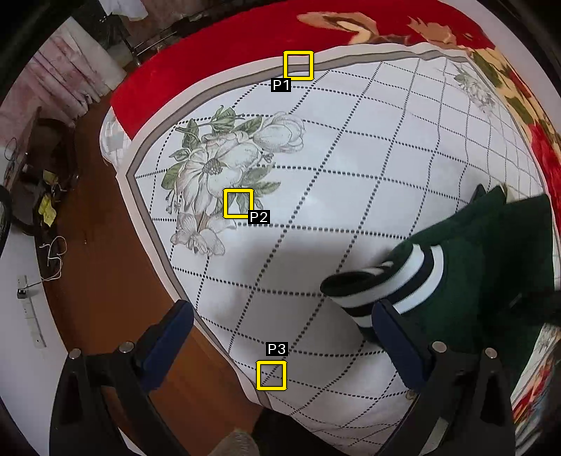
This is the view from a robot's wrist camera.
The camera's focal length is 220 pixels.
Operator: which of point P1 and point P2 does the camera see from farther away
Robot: Point P1.
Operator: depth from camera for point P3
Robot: 175 mm.
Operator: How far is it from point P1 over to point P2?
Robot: 190 mm.
